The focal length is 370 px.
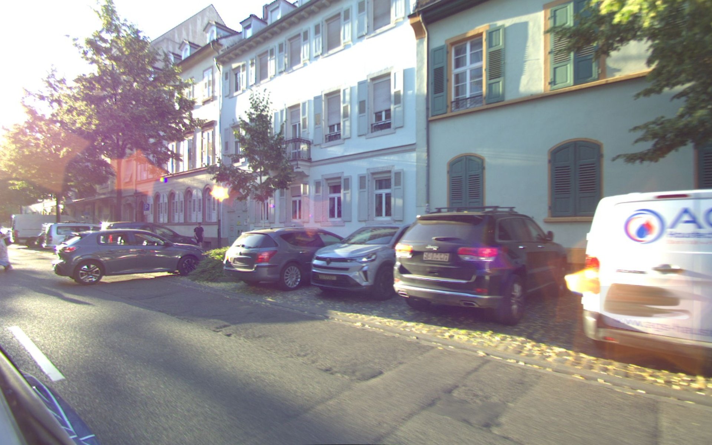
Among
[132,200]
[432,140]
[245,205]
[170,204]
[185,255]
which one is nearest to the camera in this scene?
[185,255]

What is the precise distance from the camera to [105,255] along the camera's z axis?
393 inches

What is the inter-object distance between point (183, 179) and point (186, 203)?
1.70m

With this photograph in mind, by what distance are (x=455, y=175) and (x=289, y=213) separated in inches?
356

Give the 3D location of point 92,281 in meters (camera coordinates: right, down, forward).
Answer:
(-6.78, 1.54, 9.73)

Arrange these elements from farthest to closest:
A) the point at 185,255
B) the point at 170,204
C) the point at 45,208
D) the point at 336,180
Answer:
1. the point at 45,208
2. the point at 170,204
3. the point at 336,180
4. the point at 185,255

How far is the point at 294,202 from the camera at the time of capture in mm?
19009

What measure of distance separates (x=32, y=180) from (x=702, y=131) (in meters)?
41.1

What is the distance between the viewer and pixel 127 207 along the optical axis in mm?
33073

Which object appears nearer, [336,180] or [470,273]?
[470,273]

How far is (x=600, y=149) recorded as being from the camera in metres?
9.91

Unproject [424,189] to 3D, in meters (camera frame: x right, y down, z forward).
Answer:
(2.67, -1.13, 13.38)

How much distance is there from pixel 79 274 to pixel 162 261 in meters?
2.01

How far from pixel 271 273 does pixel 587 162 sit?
8.90m

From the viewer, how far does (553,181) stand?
10626 millimetres

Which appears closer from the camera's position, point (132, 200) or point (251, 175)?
point (251, 175)

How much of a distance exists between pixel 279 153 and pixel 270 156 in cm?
55

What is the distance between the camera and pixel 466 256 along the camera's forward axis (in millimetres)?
5307

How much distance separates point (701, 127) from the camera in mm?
6583

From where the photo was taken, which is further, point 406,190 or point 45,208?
point 45,208

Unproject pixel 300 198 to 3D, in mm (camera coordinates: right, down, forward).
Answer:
(-2489, -1065, 18271)

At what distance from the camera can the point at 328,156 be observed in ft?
54.6

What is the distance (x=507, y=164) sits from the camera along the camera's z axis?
11525 mm
